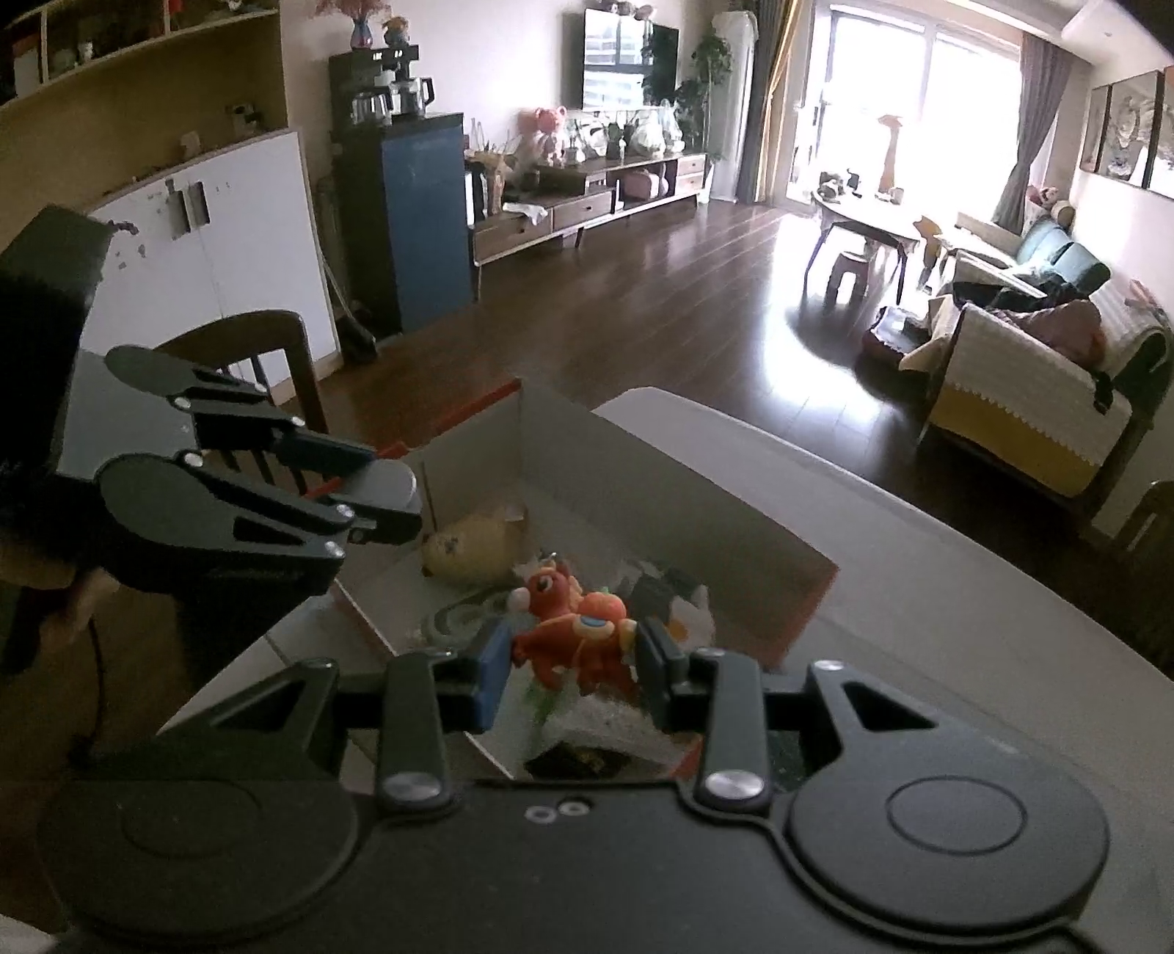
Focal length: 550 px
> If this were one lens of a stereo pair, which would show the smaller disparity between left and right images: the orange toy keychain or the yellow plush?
the yellow plush
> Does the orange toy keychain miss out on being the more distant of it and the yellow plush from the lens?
yes
